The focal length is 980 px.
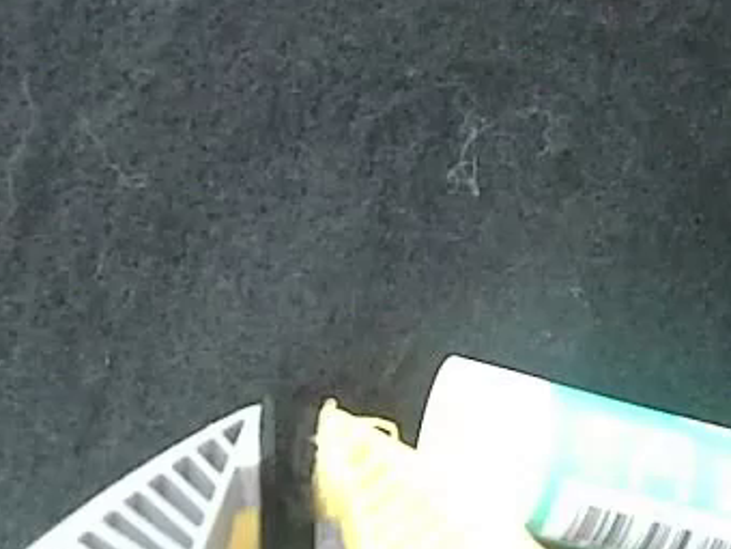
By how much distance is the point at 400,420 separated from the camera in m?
0.142

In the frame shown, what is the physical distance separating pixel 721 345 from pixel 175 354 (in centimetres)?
8.0

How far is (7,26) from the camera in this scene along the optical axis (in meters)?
0.138

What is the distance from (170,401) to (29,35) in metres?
0.057

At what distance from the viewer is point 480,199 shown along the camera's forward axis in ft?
0.475

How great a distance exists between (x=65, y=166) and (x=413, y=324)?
0.181ft

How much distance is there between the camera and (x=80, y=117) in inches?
5.46

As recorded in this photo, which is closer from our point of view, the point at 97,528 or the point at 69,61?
the point at 97,528

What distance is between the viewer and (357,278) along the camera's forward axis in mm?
142

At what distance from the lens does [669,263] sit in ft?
0.483

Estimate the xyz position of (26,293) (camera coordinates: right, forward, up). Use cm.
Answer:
(-4.8, 13.7, -0.3)

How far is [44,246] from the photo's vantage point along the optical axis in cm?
13.8

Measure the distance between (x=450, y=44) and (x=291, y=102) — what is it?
0.026 metres

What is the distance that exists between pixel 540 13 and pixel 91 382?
85 millimetres

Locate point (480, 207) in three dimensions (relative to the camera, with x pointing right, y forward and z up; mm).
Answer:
(17, 145, 10)

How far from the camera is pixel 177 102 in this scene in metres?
0.141

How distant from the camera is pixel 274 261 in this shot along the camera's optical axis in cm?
14.1

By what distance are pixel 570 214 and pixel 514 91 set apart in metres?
0.020

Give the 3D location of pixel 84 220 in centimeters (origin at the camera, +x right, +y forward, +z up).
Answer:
(-4.0, 13.9, 0.8)
